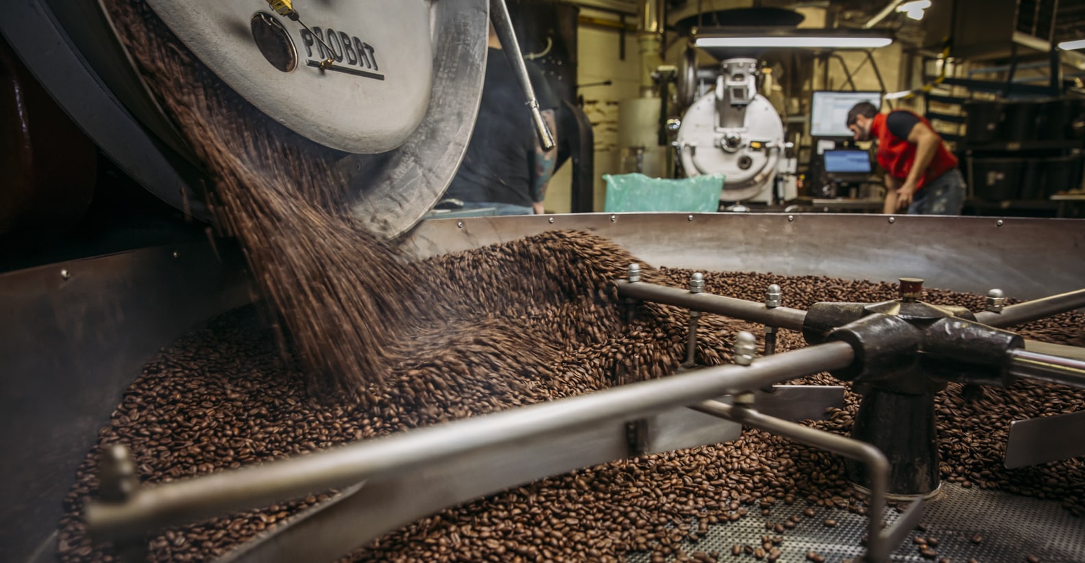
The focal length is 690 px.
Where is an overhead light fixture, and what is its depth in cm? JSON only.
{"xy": [787, 38], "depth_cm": 411.3}
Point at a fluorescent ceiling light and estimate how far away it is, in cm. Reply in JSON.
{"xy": [794, 42], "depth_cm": 416.0}
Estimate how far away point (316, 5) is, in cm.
181.6
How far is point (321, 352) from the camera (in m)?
1.597
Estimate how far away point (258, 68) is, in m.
1.666
